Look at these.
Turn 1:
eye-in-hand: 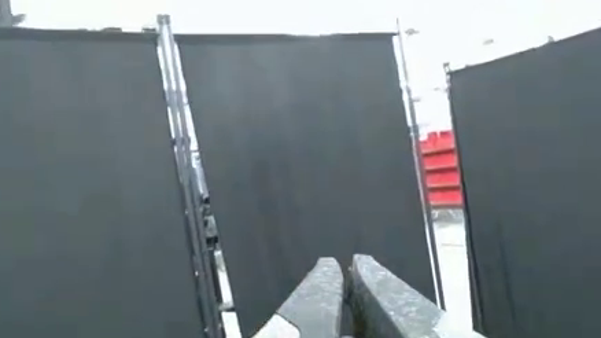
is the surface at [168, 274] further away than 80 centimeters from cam Yes
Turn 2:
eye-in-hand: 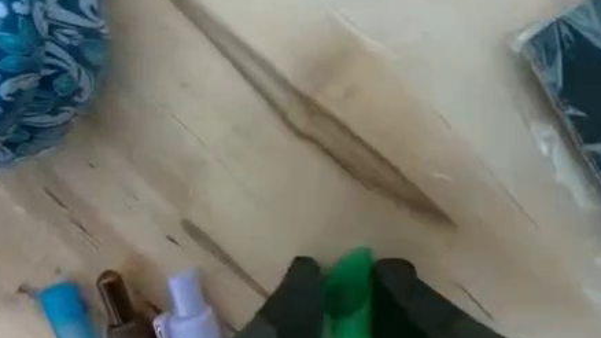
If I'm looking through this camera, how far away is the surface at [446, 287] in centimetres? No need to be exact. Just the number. 9
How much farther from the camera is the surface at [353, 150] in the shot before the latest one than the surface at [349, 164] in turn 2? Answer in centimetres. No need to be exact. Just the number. 135
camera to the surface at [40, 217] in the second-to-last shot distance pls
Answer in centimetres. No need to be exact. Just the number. 106
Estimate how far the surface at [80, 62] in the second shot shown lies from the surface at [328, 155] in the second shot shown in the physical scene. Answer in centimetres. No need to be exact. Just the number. 5
